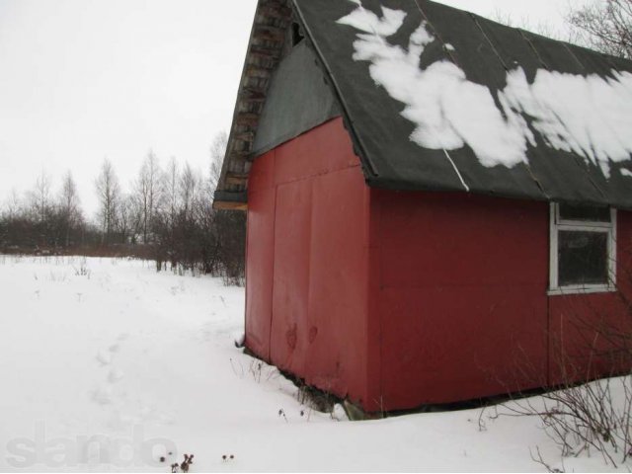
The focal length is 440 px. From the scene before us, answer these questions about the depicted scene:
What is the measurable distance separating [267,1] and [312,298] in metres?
4.32

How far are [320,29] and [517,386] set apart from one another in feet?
14.9

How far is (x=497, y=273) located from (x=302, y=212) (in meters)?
2.50

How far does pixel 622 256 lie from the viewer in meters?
5.79

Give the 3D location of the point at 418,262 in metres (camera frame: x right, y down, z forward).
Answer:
(1.05, 0.26, 4.58)

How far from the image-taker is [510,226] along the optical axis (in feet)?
16.6

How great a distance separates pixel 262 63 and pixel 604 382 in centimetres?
663

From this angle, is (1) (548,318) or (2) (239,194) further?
(2) (239,194)

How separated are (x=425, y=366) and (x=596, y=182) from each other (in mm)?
2975

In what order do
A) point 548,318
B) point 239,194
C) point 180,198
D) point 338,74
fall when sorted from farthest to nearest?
point 180,198
point 239,194
point 548,318
point 338,74

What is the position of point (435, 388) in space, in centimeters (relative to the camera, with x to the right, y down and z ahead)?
(125, 158, 464)

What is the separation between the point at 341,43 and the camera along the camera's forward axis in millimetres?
4895

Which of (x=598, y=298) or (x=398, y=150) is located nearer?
(x=398, y=150)

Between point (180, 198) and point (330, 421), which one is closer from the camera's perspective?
point (330, 421)

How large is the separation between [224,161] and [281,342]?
3.48m

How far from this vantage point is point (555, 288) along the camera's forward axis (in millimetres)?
5375

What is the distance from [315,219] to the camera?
216 inches

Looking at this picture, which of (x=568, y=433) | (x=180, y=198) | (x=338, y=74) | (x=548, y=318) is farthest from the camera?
(x=180, y=198)

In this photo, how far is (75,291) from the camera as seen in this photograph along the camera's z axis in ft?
42.5

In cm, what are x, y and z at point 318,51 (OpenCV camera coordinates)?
(3, -194, 467)

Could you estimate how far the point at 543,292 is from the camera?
529 cm

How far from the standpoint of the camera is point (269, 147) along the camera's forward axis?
7.15 meters

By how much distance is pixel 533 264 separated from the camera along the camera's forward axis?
5215 millimetres
